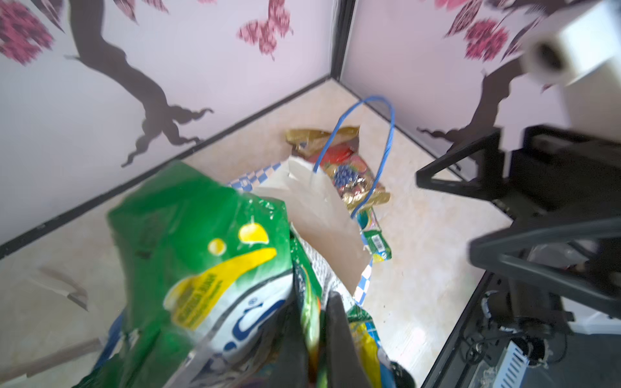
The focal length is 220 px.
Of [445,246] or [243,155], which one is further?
[243,155]

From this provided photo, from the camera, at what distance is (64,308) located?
0.40 metres

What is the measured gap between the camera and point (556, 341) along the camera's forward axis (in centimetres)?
44.5

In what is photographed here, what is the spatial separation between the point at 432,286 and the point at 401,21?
65.3 centimetres

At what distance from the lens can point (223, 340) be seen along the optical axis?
70 millimetres

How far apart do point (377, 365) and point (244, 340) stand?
0.05 meters

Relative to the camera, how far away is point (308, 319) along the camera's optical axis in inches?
2.82

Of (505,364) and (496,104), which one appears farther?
(496,104)

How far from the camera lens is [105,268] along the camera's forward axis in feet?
1.45

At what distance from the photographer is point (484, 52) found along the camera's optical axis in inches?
20.25

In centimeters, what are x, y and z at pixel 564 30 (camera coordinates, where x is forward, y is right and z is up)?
(11.5, 13.4, 7.8)

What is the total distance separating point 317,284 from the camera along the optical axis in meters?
0.09

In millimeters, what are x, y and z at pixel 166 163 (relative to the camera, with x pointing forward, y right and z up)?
(606, -410, 59)

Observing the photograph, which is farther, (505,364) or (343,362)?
(505,364)

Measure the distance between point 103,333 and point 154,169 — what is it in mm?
355

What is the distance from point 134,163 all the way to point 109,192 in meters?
0.09

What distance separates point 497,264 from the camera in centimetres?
12.4

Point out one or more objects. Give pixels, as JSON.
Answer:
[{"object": "crinkled green packet", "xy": [202, 235]}]
